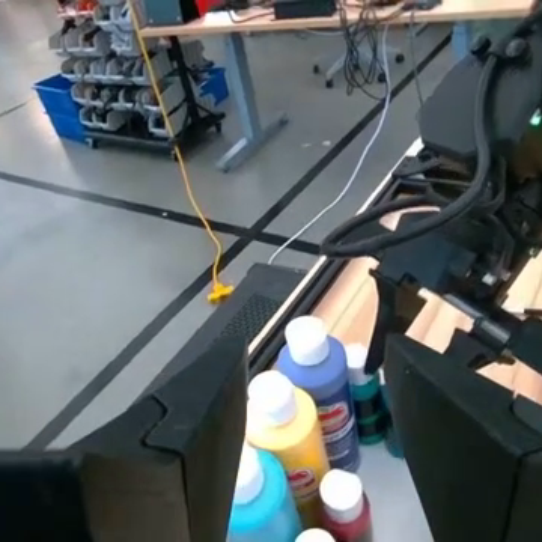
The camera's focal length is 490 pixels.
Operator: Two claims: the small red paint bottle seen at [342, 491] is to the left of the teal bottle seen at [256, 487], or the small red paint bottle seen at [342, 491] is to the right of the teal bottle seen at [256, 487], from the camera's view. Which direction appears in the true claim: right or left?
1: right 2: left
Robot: 1
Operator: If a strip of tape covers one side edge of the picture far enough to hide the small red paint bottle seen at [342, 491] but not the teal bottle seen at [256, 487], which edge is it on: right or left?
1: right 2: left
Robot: 1
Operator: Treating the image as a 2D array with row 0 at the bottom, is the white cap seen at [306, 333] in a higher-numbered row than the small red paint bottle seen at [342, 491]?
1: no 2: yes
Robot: 2
